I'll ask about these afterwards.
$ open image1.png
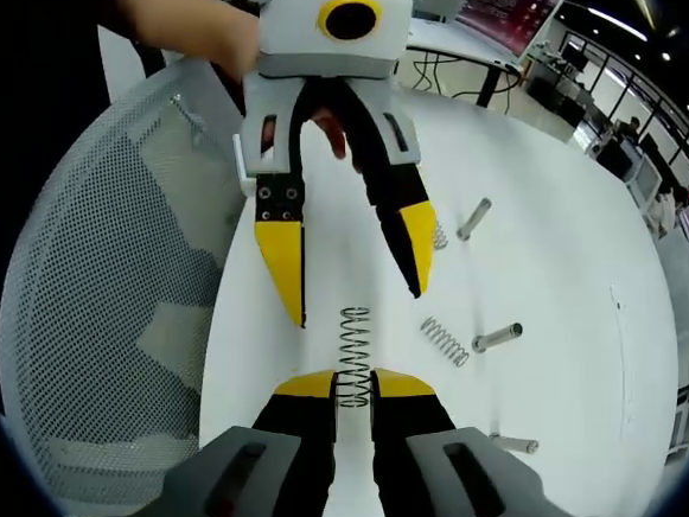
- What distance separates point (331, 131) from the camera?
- ~16.6 cm
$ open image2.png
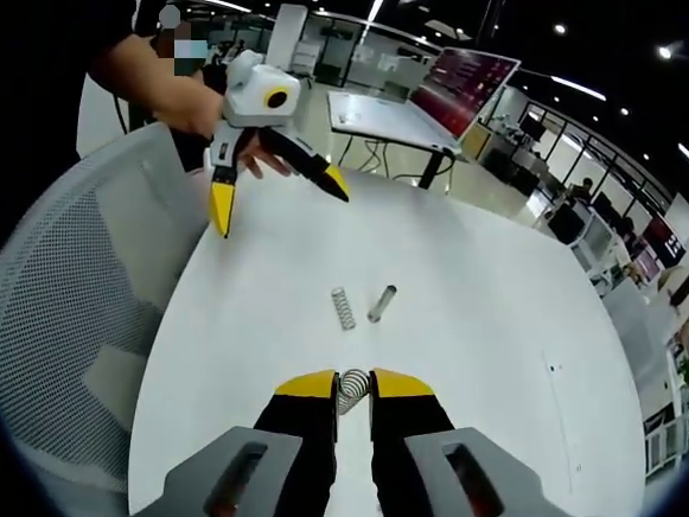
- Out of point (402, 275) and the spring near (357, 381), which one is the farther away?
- point (402, 275)
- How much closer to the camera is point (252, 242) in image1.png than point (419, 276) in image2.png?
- 13.6 cm
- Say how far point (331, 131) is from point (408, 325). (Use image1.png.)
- ~16.8 cm
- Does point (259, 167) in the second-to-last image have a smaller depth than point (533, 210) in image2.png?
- yes
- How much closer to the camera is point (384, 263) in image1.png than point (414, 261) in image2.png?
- 16.1 cm
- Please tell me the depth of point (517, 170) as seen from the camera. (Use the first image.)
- ~33.9 cm
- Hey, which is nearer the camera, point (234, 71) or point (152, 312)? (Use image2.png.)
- point (234, 71)
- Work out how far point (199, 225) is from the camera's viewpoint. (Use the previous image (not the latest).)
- ~22.9 cm
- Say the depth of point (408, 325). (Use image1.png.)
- ~20.6 cm
